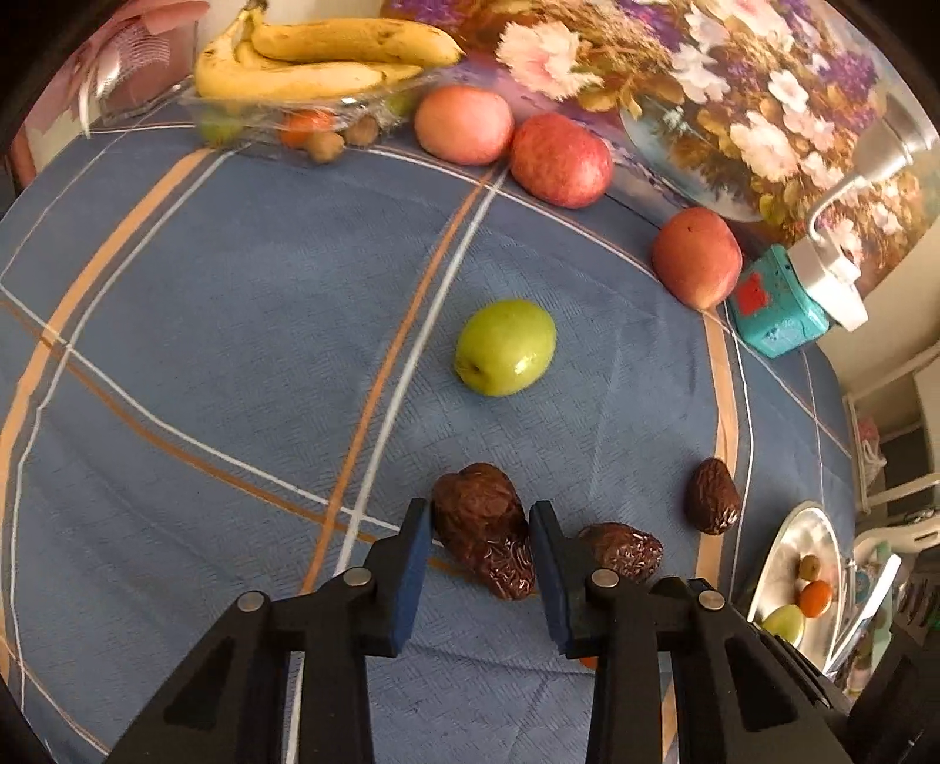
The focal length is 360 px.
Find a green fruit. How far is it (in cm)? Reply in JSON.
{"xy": [507, 341], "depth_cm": 14.2}
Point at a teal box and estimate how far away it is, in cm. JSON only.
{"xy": [775, 317], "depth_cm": 22.8}
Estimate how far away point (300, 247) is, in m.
0.16
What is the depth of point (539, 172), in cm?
20.7
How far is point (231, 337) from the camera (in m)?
0.14
